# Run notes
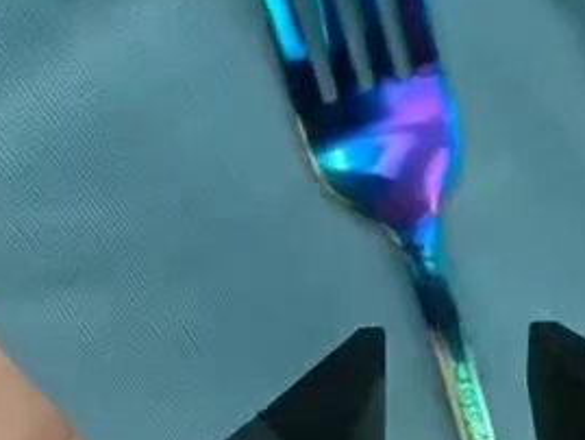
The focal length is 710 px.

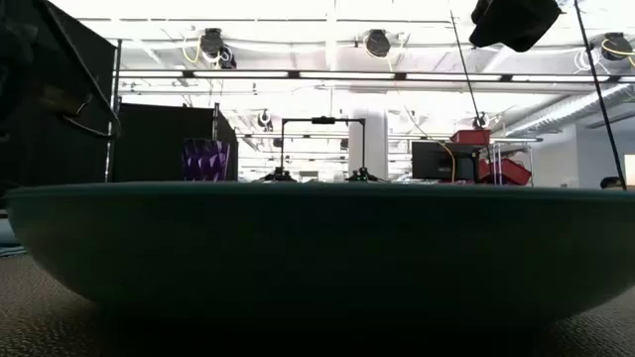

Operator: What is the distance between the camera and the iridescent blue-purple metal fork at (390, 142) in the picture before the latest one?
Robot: 11.8 cm
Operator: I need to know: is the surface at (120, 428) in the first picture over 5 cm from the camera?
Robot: yes
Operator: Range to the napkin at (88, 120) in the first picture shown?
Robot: 12.0 cm
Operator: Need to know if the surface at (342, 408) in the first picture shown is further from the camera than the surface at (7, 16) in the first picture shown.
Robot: no
